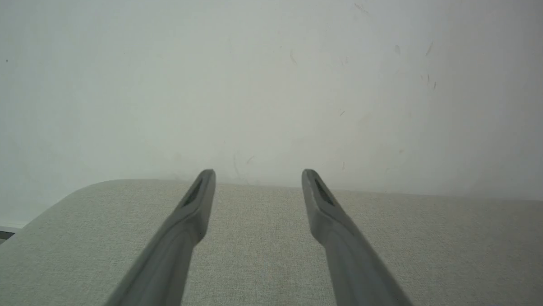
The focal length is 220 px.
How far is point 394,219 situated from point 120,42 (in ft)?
1.922

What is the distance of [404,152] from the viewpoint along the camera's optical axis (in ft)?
1.706

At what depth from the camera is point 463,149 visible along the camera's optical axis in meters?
0.511

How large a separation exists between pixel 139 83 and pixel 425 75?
1.959 feet

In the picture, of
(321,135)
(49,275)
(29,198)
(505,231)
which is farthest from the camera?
(29,198)

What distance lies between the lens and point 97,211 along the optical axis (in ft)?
1.089

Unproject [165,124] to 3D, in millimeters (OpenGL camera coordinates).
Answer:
(-247, 65, -510)

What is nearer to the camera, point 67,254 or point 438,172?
point 67,254

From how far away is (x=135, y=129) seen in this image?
51.7cm

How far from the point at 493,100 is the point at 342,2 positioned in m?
0.383

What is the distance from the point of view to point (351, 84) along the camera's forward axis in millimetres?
454

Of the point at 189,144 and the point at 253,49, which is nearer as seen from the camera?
the point at 253,49

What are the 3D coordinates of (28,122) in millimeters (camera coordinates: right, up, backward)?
(-610, 76, -516)

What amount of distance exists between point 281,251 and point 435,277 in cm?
16.3

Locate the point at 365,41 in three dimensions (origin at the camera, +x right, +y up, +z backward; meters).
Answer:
(0.180, 0.212, -0.417)

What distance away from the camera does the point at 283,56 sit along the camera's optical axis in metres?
0.435

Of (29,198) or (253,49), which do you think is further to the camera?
(29,198)

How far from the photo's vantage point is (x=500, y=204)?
0.355 m

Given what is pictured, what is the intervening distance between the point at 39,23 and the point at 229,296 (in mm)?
631

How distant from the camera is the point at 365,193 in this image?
0.382 metres

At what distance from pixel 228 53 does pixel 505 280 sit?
514 millimetres

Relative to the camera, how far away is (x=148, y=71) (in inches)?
17.89

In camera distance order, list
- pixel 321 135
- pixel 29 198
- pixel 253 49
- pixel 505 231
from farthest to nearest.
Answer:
pixel 29 198 > pixel 321 135 > pixel 253 49 > pixel 505 231
